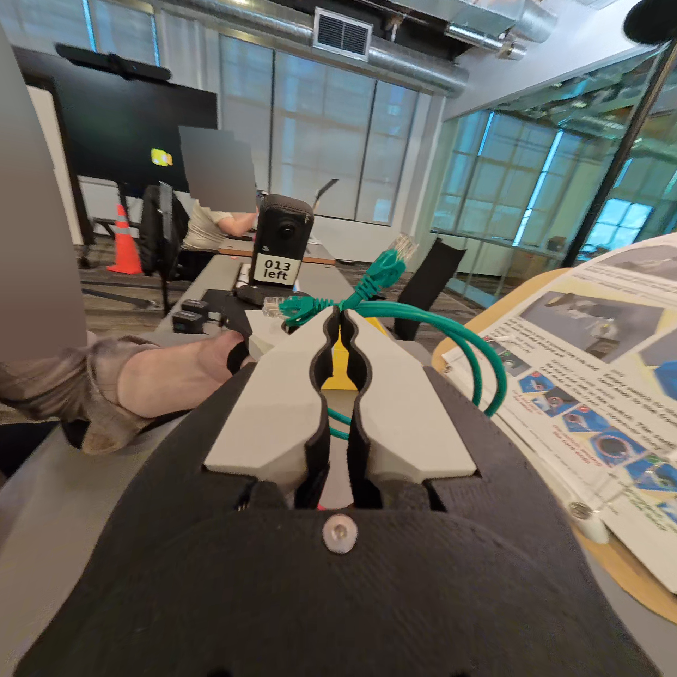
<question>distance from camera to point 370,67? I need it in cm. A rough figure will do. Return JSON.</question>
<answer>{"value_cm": 374}</answer>
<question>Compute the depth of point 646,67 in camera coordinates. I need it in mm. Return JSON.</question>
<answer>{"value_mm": 2956}</answer>
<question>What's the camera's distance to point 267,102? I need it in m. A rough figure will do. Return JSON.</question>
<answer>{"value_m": 4.21}</answer>
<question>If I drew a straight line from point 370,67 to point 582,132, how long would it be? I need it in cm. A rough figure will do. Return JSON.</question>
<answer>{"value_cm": 390}</answer>
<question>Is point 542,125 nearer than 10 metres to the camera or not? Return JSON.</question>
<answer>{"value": true}</answer>
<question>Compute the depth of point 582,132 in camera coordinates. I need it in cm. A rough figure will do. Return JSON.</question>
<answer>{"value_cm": 484}</answer>
